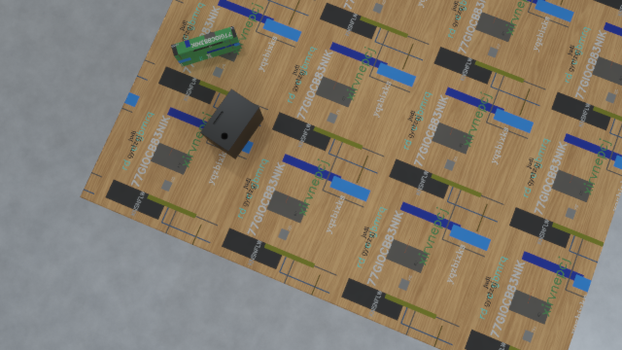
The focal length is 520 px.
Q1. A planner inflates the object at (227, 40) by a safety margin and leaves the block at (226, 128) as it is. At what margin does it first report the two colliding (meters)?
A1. 0.09

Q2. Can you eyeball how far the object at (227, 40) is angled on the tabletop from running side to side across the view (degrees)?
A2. 18

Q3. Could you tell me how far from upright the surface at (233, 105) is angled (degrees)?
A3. 90

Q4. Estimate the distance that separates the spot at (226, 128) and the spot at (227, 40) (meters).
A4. 0.16

